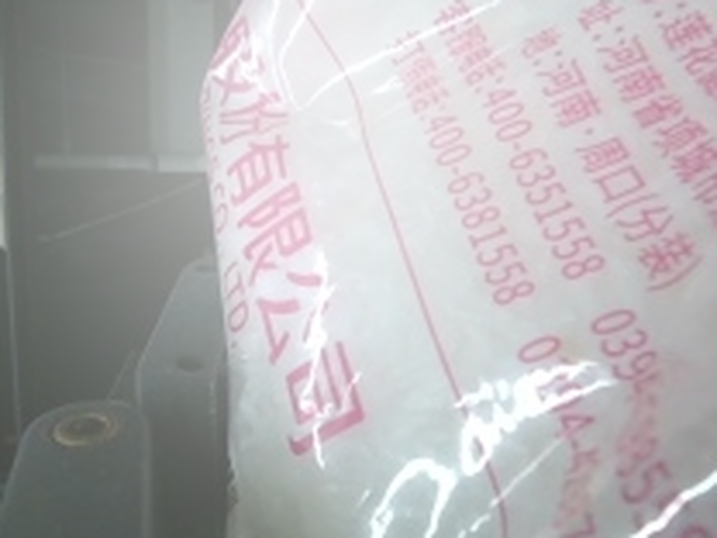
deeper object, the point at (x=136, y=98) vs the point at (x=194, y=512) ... The point at (x=136, y=98).
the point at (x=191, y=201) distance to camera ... 1.64 metres.
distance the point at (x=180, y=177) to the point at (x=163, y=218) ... 0.10 metres.
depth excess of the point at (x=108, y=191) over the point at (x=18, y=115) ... 0.48 metres.
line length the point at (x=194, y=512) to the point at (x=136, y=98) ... 1.55 metres.
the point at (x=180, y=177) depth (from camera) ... 1.61 metres.
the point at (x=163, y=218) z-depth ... 1.62 metres.
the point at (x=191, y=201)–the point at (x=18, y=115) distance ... 0.63 metres.
